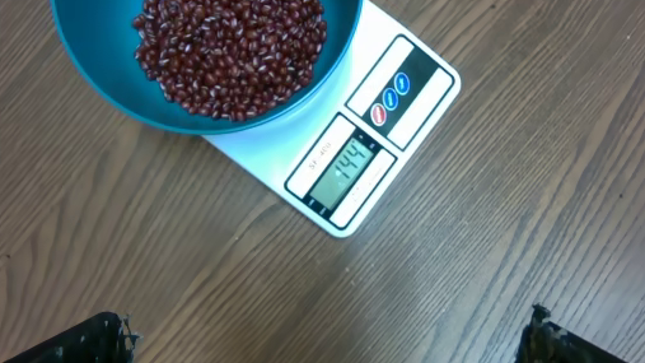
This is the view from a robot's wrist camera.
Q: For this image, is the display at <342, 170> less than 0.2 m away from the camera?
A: No
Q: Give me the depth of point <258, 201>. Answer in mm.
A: 317
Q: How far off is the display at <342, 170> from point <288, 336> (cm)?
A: 13.3
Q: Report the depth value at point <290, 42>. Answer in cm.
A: 27.1
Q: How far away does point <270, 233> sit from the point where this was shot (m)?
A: 0.315
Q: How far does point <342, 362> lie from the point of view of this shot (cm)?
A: 30.9
